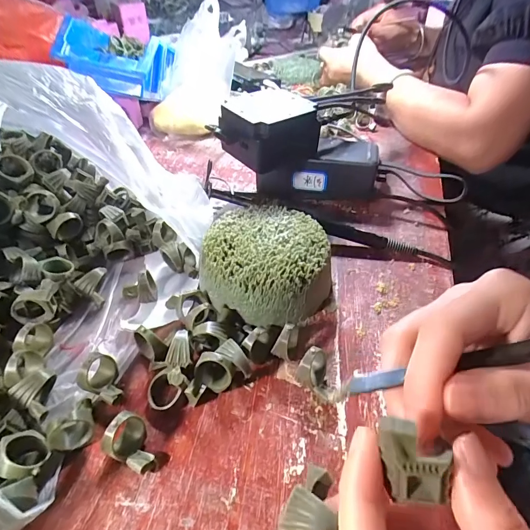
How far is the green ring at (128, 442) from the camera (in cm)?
20.8
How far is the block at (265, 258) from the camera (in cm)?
30.1
